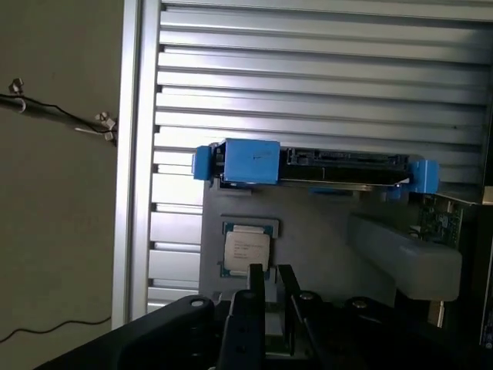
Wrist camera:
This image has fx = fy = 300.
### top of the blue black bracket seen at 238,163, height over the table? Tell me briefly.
The top of the blue black bracket seen at 238,163 is 16.6 cm above the table.

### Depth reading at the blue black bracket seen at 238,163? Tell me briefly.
The camera sees the blue black bracket seen at 238,163 at a depth of 14.2 cm.

